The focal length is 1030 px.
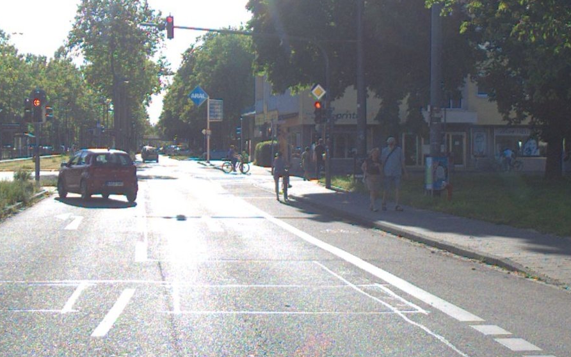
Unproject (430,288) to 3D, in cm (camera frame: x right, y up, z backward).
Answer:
(162, -117, -1165)

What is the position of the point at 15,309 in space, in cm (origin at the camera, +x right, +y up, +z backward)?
(-253, -116, -966)

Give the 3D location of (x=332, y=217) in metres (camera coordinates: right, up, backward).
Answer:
(1.15, -0.90, -25.38)

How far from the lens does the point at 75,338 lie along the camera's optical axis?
8.13 m

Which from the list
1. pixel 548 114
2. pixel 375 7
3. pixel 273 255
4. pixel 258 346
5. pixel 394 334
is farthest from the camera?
pixel 548 114

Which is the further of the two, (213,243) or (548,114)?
(548,114)

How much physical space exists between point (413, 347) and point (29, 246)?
31.2 feet

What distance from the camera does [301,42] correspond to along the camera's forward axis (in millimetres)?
40238

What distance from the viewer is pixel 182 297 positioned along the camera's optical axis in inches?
406

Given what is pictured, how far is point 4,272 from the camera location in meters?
12.5

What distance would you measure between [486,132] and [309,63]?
3175 centimetres

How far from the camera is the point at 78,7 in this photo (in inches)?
2996

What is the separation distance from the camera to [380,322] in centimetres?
924

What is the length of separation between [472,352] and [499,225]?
12.3 meters

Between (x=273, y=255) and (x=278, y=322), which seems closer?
(x=278, y=322)

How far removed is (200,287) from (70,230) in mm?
8695

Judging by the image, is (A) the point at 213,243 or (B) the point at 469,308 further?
(A) the point at 213,243

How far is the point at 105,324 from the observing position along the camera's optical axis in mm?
8795

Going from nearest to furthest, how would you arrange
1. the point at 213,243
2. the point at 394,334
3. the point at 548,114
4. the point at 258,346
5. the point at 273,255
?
the point at 258,346, the point at 394,334, the point at 273,255, the point at 213,243, the point at 548,114

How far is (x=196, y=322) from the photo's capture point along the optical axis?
8954 millimetres

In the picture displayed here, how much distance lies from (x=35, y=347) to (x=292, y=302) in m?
3.23

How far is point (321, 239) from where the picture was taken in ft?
59.9

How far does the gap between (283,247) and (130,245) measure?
7.89 ft
